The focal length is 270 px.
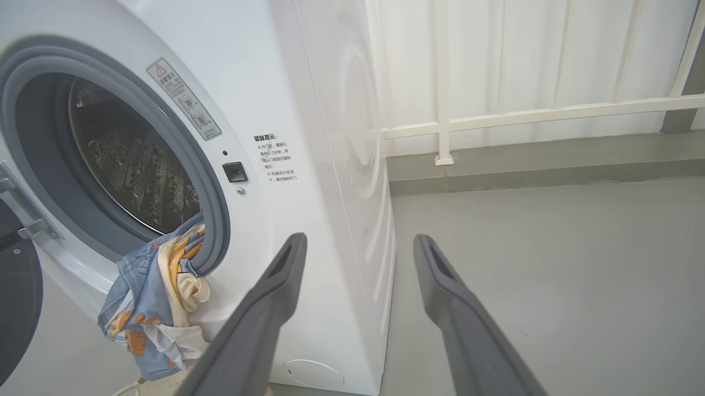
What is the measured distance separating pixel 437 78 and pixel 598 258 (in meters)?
0.70

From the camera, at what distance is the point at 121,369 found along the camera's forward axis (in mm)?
621

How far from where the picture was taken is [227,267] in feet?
1.22

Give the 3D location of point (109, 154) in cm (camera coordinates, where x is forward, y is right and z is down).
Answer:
(46.4, -42.4, -8.0)

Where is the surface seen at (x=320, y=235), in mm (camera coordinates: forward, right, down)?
(280, -30, 38)

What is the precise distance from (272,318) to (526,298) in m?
0.69

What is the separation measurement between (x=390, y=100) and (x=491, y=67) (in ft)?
1.15

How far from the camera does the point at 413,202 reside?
1.01m

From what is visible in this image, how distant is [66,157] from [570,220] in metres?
1.15

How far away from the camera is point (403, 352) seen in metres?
0.55

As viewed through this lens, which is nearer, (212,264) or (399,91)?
(212,264)

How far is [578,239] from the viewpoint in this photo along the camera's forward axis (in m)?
0.71

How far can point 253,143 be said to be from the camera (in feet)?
0.79

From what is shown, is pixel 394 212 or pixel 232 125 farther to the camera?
pixel 394 212

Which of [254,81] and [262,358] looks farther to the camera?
[254,81]

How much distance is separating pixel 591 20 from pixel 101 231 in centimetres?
131.6

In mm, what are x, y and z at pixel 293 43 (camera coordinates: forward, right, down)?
(208, -43, -121)

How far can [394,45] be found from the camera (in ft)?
2.95

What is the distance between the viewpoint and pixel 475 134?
1.10 m

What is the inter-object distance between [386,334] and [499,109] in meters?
0.84

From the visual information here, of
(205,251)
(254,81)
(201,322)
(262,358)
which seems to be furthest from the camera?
(201,322)

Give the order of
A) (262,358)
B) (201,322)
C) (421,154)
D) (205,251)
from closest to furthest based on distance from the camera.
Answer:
1. (262,358)
2. (205,251)
3. (201,322)
4. (421,154)

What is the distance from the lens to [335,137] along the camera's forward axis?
0.958 feet
